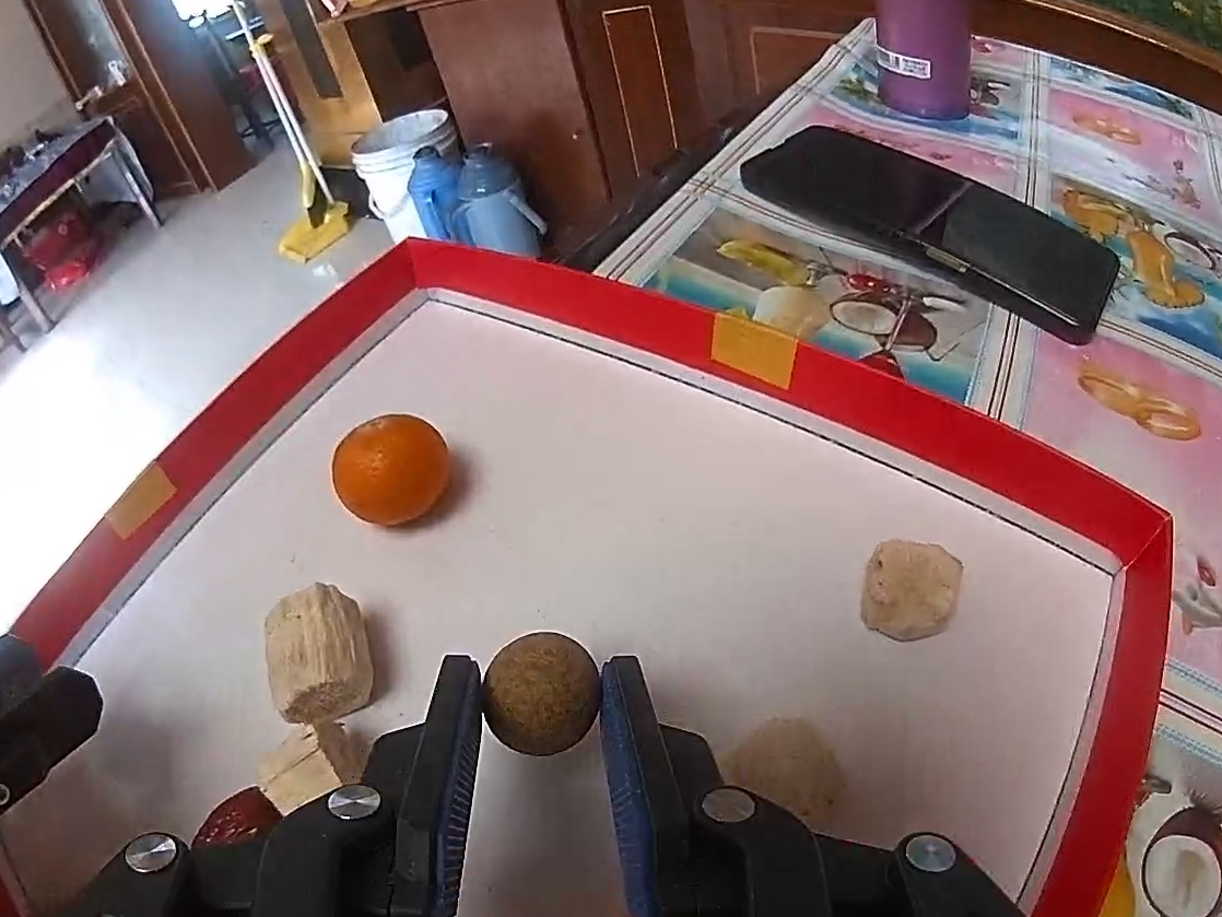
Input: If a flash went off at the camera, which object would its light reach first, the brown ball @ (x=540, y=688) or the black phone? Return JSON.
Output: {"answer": "the brown ball"}
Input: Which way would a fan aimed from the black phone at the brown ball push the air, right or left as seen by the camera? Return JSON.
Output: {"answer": "left"}
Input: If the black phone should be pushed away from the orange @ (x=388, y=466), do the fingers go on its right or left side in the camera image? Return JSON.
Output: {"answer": "left"}
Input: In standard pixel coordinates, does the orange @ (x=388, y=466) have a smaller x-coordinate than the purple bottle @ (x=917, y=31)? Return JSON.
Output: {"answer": "yes"}
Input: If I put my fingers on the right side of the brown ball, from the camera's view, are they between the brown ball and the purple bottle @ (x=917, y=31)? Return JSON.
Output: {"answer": "yes"}
